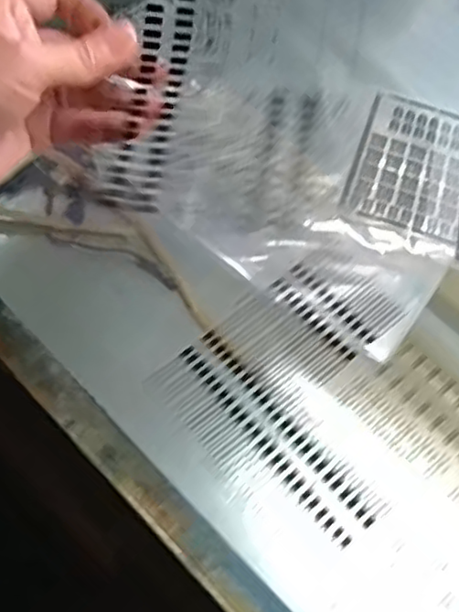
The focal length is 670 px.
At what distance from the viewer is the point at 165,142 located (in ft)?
1.016

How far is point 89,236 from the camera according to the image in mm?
666

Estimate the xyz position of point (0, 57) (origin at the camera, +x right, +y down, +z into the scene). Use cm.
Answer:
(-9.9, -10.8, 29.0)

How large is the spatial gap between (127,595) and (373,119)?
462mm

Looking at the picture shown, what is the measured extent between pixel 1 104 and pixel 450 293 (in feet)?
1.515

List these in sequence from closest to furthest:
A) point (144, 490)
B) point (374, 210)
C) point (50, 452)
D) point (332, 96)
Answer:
point (144, 490) < point (374, 210) < point (332, 96) < point (50, 452)

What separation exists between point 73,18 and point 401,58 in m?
0.545

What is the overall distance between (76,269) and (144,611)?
31.3 cm

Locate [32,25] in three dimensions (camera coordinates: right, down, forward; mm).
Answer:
(-94, -134, 319)

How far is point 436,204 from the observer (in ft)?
1.524

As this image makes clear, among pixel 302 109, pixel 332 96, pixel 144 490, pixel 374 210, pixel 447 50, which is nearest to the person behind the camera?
pixel 302 109

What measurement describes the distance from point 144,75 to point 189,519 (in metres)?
0.225

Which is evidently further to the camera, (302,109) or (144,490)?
(144,490)

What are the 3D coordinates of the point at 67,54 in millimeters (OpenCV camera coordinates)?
(-74, -114, 305)

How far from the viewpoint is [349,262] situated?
0.431 meters

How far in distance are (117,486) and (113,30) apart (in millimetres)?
231

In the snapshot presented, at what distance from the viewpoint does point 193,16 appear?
12.33 inches

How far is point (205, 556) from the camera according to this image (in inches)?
13.38

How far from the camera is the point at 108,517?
0.618m

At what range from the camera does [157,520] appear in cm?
34.9

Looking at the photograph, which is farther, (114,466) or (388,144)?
(388,144)

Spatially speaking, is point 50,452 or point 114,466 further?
point 50,452

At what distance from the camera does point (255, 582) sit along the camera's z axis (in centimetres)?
33.6
